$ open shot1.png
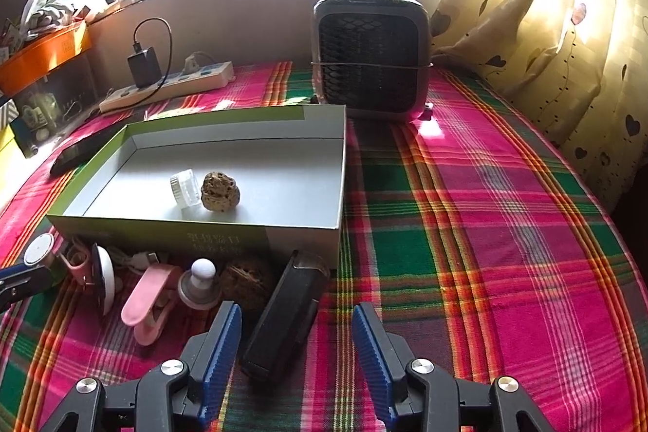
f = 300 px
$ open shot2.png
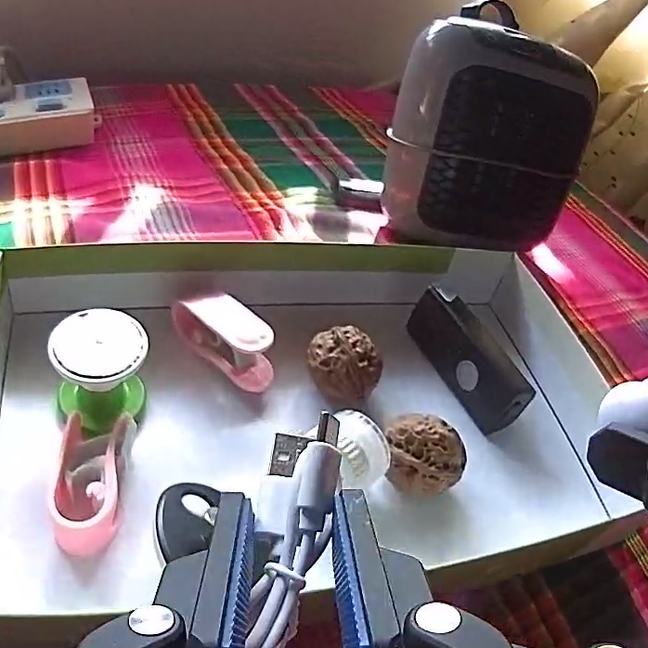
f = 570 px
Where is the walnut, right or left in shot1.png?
Left.
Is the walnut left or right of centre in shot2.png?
Right.
